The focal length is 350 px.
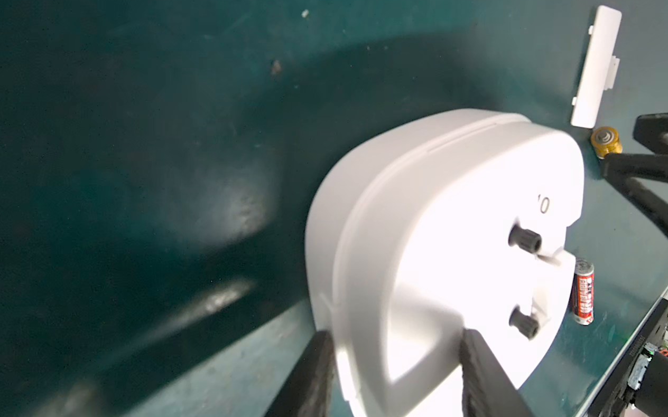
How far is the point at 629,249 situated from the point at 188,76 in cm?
35.9

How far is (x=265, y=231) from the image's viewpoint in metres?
0.096

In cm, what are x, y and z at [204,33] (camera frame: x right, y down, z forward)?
(-2.5, -3.3, 7.3)

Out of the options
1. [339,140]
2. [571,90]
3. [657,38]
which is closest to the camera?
[339,140]

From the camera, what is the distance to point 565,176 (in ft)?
0.341

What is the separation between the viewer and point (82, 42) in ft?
0.217

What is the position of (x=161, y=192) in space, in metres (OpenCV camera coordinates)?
(-0.034, -0.004, 0.080)

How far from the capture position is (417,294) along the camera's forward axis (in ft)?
0.268

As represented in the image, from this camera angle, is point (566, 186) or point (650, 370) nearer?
point (566, 186)

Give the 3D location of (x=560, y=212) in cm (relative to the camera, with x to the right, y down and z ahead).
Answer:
(7.7, 0.2, 11.1)

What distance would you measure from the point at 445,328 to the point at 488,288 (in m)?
0.018

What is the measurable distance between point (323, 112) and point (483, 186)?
0.045 m

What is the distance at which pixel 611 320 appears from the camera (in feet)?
1.015

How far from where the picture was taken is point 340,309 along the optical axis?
91 millimetres

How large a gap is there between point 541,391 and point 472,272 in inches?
8.90

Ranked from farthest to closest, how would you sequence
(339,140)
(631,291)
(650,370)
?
1. (650,370)
2. (631,291)
3. (339,140)

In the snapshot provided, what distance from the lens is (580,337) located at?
0.269 m

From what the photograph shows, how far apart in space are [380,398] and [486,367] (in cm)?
2.5

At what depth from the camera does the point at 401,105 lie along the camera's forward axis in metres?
0.104

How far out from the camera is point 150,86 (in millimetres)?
72

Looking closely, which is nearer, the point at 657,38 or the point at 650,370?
the point at 657,38

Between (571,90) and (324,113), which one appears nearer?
(324,113)

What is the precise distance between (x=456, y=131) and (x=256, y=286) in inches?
2.62
